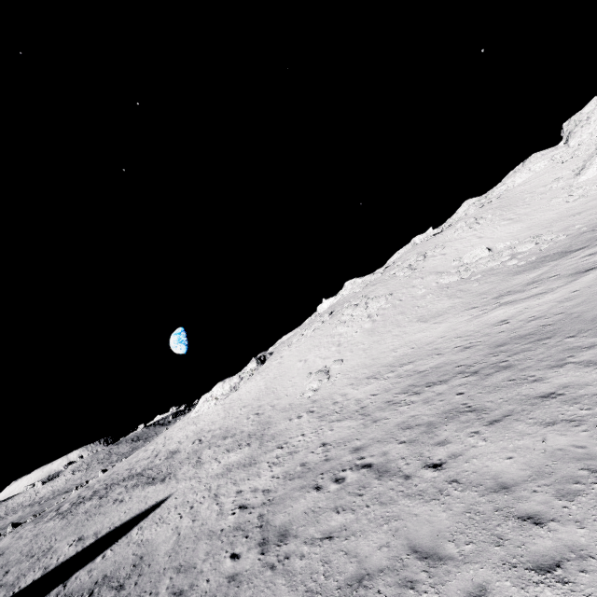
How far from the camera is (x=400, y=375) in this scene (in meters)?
19.2

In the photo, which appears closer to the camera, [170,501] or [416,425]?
[416,425]

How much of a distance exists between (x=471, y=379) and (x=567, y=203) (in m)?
32.7

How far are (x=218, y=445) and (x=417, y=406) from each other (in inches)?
792

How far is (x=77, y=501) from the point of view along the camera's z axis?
3409cm

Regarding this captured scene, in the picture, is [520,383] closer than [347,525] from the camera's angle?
No

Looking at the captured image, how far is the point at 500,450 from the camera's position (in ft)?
27.7

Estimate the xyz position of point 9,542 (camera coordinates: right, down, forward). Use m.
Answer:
(-28.88, 24.40, 29.86)

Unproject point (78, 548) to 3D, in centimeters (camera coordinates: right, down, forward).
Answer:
(-1473, 1673, 2002)

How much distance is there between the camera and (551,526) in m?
5.82

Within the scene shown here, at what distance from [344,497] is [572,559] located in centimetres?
663

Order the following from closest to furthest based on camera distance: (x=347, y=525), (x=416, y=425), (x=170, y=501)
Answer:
(x=347, y=525) → (x=416, y=425) → (x=170, y=501)

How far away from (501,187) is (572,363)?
55.9m

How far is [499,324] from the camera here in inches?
686

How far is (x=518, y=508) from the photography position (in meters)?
6.54

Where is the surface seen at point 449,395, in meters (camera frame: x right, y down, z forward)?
(6.64, 4.26, 13.16)

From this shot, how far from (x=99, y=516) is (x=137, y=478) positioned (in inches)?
233

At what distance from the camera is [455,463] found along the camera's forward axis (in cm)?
898

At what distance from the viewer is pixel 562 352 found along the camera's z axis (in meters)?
11.2

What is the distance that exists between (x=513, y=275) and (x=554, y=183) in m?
25.7

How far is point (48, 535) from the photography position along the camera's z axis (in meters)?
24.8

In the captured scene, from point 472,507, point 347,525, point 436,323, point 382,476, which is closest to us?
point 472,507
